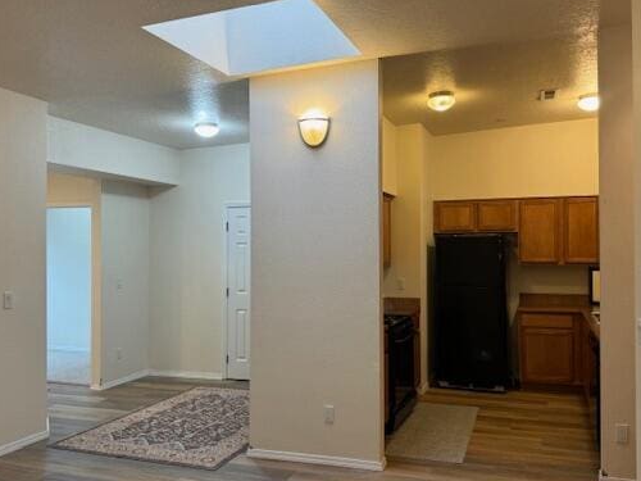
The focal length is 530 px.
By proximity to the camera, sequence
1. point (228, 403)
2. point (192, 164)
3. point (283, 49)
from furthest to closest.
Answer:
1. point (192, 164)
2. point (228, 403)
3. point (283, 49)

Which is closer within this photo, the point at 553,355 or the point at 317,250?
the point at 317,250

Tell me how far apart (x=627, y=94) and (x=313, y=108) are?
198 cm

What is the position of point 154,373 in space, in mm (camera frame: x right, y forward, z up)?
(-2047, 6622, -1650)

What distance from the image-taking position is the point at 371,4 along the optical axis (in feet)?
8.78

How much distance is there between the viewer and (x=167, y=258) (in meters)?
6.65

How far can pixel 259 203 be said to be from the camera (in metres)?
3.81

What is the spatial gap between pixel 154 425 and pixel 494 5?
406cm

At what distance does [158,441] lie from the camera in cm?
413

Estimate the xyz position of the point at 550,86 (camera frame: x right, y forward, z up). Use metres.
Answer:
(1.84, 4.16, 1.23)

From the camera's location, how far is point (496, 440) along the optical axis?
398cm

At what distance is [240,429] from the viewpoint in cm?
439

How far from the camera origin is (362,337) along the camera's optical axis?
351 centimetres

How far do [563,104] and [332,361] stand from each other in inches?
126

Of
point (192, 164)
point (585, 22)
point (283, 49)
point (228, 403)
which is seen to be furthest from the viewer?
point (192, 164)

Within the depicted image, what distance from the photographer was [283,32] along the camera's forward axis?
358 cm

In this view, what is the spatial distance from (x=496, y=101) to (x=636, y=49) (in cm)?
267

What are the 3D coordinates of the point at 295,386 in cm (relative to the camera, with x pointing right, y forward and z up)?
(-17, 367, -102)

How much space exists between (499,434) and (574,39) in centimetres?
293

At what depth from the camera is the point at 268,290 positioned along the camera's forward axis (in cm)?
377

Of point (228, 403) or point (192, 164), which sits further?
point (192, 164)

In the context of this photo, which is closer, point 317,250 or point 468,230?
point 317,250

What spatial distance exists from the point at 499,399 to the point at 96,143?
4.72m
